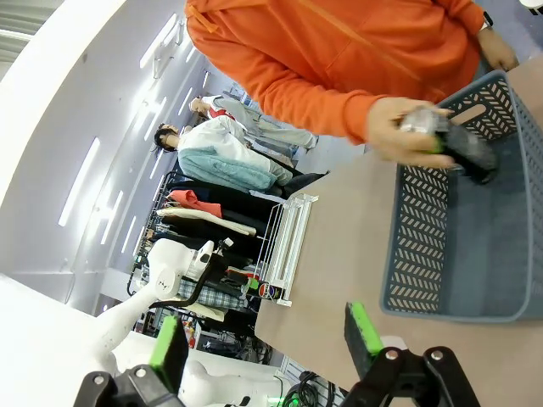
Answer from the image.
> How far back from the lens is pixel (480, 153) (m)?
0.355 m.
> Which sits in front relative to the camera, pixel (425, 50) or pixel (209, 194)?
Pixel (425, 50).
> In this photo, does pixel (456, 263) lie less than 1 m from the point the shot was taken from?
Yes.
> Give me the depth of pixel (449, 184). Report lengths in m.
0.484 m.
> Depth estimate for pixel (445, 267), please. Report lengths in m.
0.442 m.
